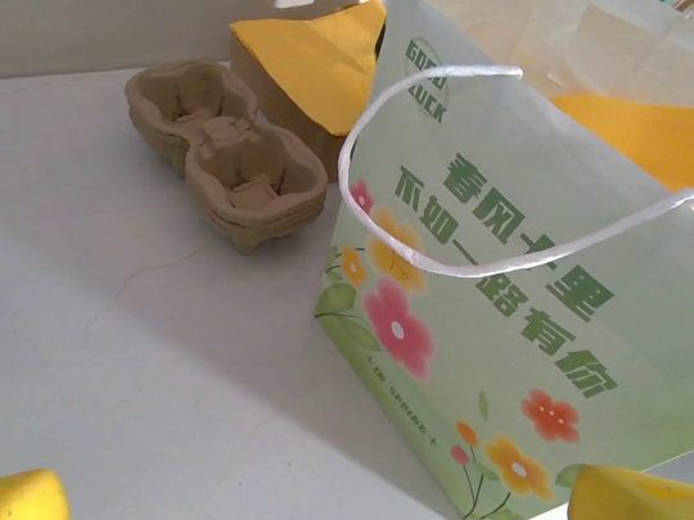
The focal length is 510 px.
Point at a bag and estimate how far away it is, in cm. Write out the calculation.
Location: (546, 360)
Edges: (375, 75), (659, 462)
Apparent span = sqrt((659 - 375)^2 + (462 - 75)^2) = 480 px
Actual span: about 20.9 cm
Distance from the camera = focal length * actual span / apparent span = 510 * 20.9 / 480 = 22.2 cm
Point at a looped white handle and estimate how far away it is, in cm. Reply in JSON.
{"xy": [686, 195], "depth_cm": 14.9}
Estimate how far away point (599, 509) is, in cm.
8.5
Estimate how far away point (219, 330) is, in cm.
40.2
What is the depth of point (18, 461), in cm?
32.4
